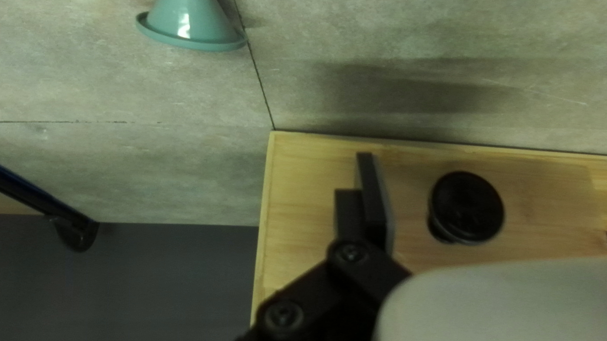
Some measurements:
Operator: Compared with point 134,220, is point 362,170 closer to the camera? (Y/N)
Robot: Y
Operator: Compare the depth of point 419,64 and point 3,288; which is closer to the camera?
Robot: point 419,64
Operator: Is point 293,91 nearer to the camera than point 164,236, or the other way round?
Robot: point 293,91
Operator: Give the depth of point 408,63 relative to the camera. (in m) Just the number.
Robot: 0.282
